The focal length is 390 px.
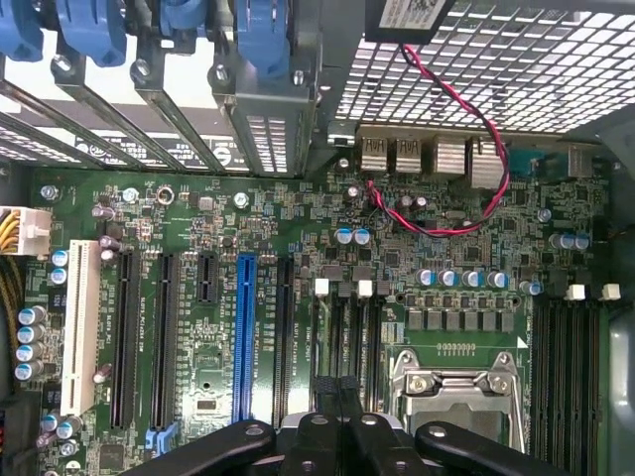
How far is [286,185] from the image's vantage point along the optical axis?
0.704 feet

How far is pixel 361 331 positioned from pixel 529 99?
0.440ft

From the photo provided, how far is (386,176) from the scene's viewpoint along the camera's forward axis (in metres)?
0.217

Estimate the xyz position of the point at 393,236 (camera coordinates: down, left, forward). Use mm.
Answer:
(-3, -43, 217)

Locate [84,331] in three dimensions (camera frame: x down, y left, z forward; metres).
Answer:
(0.045, 0.116, 0.194)

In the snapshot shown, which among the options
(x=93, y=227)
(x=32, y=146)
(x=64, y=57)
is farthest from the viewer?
(x=93, y=227)

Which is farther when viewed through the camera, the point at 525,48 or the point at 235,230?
the point at 235,230

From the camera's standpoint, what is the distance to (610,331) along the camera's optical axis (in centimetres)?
22.3

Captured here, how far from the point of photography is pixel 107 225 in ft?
0.679

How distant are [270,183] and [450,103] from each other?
0.332 feet

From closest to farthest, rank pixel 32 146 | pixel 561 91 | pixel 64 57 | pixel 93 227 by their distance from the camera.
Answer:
pixel 64 57
pixel 561 91
pixel 32 146
pixel 93 227

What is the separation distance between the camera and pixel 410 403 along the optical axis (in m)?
0.207

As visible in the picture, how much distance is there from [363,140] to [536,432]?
0.187 meters

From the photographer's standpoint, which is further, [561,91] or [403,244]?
[403,244]

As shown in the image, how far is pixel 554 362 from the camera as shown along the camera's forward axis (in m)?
0.218

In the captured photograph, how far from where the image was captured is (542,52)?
0.373 feet

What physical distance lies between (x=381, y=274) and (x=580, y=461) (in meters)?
0.154

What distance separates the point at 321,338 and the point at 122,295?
10.6cm

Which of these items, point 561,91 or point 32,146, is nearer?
point 561,91

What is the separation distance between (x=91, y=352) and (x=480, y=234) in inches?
8.60

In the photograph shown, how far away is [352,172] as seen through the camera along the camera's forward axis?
216 millimetres

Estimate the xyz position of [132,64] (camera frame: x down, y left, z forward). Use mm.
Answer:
(-47, 48, 101)

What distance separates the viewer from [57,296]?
199 mm
